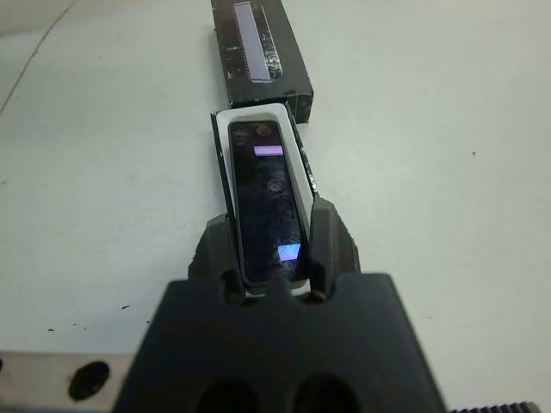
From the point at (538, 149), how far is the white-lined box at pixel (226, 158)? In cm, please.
22.4
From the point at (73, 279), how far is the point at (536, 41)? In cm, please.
42.9
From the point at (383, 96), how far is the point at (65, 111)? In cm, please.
23.4
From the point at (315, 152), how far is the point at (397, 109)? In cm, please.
7.6
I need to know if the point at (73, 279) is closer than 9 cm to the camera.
no
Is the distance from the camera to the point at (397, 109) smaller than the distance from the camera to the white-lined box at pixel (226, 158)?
no
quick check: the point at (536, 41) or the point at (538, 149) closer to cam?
point at (538, 149)
